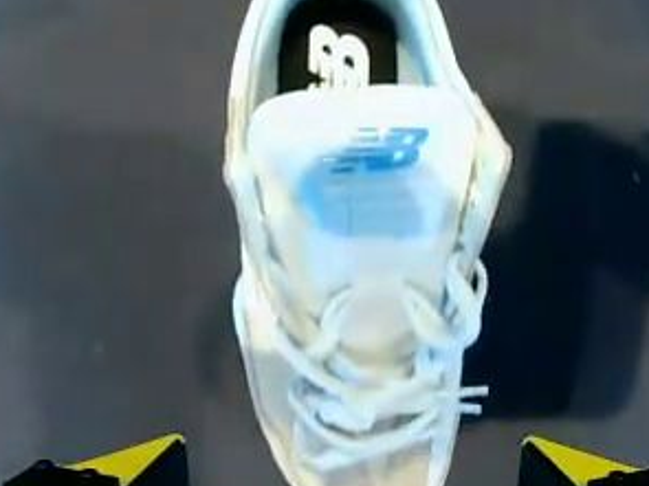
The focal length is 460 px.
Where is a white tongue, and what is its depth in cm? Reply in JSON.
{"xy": [359, 166], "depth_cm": 12.4}
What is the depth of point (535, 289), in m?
0.258
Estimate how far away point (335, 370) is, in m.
0.156
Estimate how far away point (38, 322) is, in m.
0.240
